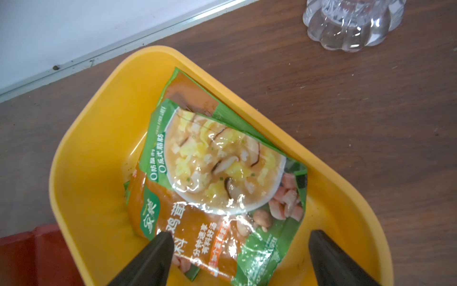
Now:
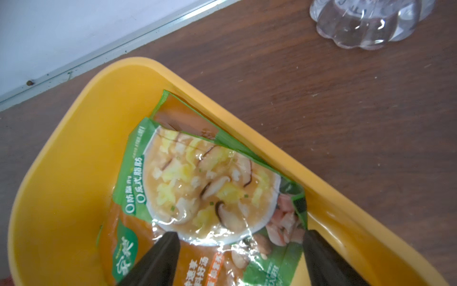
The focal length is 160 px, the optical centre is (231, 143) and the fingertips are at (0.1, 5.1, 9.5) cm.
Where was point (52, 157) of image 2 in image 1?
[80, 131]
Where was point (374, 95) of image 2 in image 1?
[350, 89]
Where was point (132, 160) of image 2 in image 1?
[155, 136]
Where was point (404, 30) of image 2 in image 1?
[378, 37]
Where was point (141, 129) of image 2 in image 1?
[163, 109]
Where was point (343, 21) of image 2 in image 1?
[328, 27]
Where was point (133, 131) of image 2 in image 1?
[155, 110]
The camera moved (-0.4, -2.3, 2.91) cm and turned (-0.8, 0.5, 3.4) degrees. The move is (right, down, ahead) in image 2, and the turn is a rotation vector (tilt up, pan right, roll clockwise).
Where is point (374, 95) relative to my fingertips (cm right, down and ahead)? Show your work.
In image 1: (350, 89)
Lens distortion: small
Without the rotation = (350, 89) rotated by (0.8, -0.5, -3.4) degrees = (345, 80)
Parallax in x = 345 - 374 = -29 px
Pixels from centre = 345 - 231 = 114 px
Depth = (focal length × move right - pixels from centre × move ahead) / parallax = (160 × (-0.4) - 114 × 2.91) / (-29) = (-64 - 331.74) / (-29) = -395.74 / (-29) = 13.6 cm
Right of the camera ≈ 12.1 cm
Down from the camera ≈ -3.8 cm
Offset = (right, down, depth) - fingertips = (12.1, -3.8, 13.6) - (0.1, 5.1, 9.5) = (12.0, -8.9, 4.1) cm
Between the fingers? no
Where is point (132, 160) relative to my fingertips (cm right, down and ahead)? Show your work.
In image 1: (155, 136)
Lens distortion: small, but non-square pixels can throw off triangulation
Estimated depth ≈ 11.1 cm
Right of the camera = (x - centre x) × depth / focal length = (132 - 231) × 11.1 / 160 = -6.9 cm
Down from the camera = (y - centre y) × depth / focal length = (160 - 143) × 11.1 / 160 = 1.2 cm
Offset = (right, down, depth) - fingertips = (-6.9, 1.2, 11.1) - (0.1, 5.1, 9.5) = (-7.0, -3.9, 1.6) cm
Between the fingers? no
